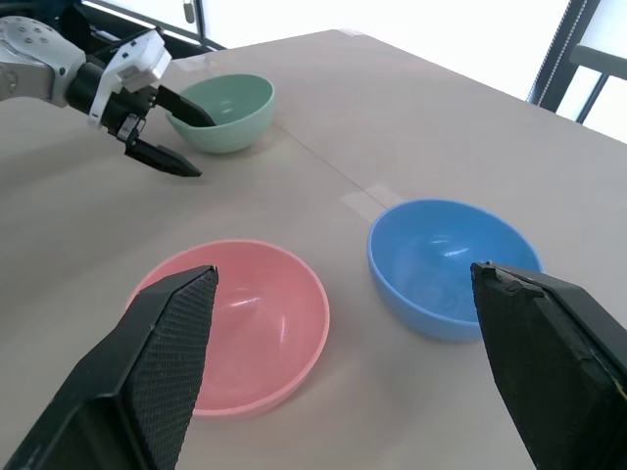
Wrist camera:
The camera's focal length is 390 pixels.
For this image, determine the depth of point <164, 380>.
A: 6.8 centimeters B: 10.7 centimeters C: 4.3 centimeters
A
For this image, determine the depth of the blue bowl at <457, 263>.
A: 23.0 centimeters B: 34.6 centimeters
B
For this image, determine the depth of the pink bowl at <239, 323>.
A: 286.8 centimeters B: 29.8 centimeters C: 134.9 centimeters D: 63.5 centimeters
B
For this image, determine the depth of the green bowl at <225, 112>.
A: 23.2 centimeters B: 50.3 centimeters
B
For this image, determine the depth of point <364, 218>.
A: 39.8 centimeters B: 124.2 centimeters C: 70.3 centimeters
A
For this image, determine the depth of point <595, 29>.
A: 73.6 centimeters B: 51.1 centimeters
A
